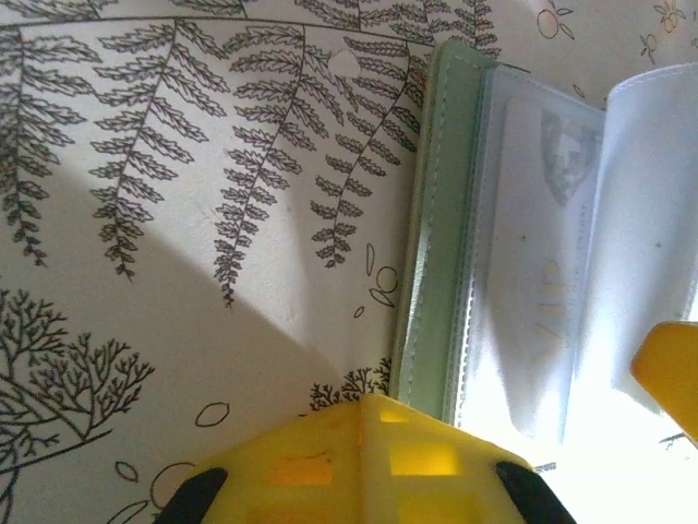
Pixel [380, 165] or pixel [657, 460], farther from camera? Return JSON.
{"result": "pixel [657, 460]"}
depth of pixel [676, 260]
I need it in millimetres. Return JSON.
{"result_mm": 103}
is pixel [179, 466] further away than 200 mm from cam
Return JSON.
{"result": false}
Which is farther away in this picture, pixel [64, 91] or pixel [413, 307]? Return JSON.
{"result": "pixel [413, 307]"}
